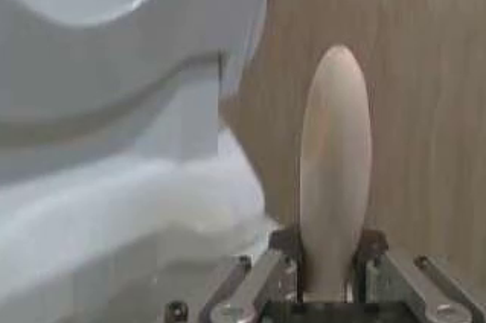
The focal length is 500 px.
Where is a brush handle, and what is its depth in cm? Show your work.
Location: (335, 159)
Endpoints: (299, 172), (370, 172)
Apparent size = 370 - 299 = 71 px
Physical size ≈ 2.5 cm
Depth = focal length * physical size / apparent size = 500 * 2.5 / 71 = 17.6 cm
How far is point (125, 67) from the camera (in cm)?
41.5
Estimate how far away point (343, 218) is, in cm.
17.4
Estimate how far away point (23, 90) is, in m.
0.362
